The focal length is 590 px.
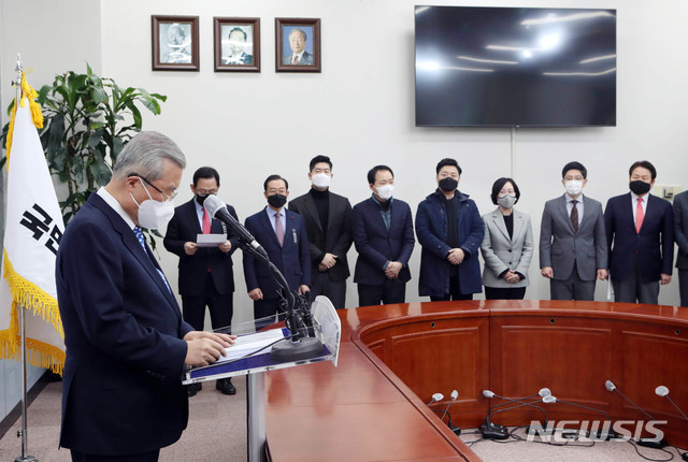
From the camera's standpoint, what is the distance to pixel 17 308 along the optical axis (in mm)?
2916

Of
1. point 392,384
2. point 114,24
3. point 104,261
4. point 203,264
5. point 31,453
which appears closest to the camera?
point 104,261

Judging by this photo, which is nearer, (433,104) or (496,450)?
(496,450)

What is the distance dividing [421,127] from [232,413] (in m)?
3.00

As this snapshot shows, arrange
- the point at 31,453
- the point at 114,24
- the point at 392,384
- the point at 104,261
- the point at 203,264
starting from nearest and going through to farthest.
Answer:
the point at 104,261 < the point at 392,384 < the point at 31,453 < the point at 203,264 < the point at 114,24

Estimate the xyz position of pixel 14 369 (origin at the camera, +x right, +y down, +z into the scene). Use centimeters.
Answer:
(-195, 82, 351)

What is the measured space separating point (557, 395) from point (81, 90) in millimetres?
3619

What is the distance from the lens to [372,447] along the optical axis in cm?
142

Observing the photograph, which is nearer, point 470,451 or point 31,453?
point 470,451

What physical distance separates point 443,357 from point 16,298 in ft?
7.06

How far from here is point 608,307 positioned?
3336mm

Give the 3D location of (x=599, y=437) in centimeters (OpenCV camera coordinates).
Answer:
(138, 112, 319)

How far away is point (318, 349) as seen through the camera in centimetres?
122

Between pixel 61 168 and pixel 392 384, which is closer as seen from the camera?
pixel 392 384

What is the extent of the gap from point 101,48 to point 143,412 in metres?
4.31

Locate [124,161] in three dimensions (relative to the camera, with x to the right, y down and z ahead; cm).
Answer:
(-51, -16, 136)

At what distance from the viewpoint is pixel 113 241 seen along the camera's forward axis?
1.29 metres

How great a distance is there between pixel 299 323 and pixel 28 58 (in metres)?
4.02

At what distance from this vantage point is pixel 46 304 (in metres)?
2.73

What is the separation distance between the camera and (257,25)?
5.02 metres

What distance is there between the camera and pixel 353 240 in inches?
174

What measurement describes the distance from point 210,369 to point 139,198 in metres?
0.45

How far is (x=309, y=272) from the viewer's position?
4102 millimetres
